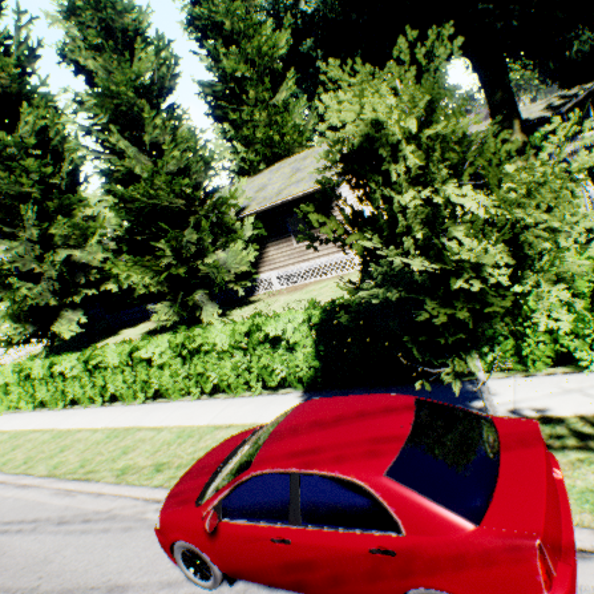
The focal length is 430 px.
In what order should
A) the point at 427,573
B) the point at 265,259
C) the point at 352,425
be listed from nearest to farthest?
the point at 427,573, the point at 352,425, the point at 265,259

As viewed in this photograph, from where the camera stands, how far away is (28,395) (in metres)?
15.8

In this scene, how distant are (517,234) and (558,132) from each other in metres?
1.09

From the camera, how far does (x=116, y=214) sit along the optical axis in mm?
19990

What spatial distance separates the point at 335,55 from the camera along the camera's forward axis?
27.3 meters

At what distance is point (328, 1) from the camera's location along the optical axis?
24939mm

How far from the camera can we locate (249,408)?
382 inches

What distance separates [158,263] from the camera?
760 inches

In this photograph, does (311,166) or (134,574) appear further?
(311,166)

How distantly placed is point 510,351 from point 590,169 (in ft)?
81.0

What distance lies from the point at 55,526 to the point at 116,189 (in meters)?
13.9

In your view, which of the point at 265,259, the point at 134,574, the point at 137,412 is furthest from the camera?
the point at 265,259

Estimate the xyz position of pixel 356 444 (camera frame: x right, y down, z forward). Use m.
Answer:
(0.59, 1.45, 4.33)

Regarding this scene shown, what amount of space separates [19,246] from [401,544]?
25635 millimetres

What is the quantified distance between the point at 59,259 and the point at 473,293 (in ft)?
78.9

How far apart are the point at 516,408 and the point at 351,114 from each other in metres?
5.07

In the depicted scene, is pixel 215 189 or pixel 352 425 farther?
pixel 215 189

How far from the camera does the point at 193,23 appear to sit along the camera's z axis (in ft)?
81.1

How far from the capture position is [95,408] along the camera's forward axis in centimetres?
1365

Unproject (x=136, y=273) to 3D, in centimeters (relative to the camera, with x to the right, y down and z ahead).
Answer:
(-709, -110, 1846)

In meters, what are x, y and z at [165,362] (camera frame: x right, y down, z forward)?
(-3.59, 1.73, 11.58)

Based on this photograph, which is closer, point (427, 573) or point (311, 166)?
point (427, 573)

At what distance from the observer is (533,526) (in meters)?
3.42
